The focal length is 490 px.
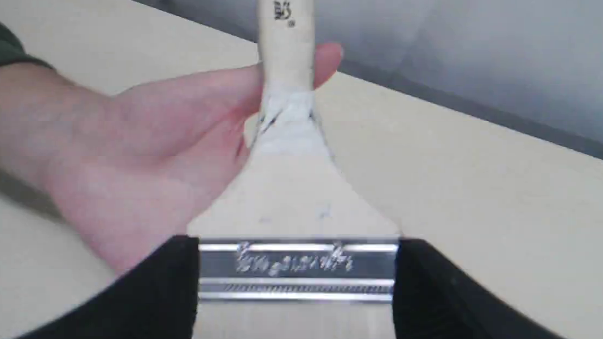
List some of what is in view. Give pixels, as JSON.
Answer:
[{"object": "paintbrush", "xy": [295, 199]}]

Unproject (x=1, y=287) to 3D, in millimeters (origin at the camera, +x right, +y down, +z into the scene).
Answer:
(-192, 75, 309)

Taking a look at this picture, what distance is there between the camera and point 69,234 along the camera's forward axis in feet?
1.082

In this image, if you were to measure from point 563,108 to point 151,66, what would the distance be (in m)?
0.348

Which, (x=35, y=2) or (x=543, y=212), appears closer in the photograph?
(x=543, y=212)

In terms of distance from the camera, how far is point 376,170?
37.9 centimetres

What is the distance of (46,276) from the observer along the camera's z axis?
31.5 centimetres

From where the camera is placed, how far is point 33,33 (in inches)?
16.23

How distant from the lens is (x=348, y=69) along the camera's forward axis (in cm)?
46.1

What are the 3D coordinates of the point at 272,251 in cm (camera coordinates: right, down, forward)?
(-0.7, 2.0, 11.8)

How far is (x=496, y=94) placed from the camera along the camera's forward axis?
1.396 ft

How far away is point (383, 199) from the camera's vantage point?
36.8cm

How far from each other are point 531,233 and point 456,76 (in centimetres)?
14.4

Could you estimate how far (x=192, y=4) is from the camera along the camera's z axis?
1.476ft

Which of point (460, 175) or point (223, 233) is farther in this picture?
point (460, 175)

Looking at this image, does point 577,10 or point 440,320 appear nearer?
point 440,320

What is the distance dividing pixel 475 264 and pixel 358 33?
208 millimetres

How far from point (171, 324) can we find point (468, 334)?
5.5 centimetres
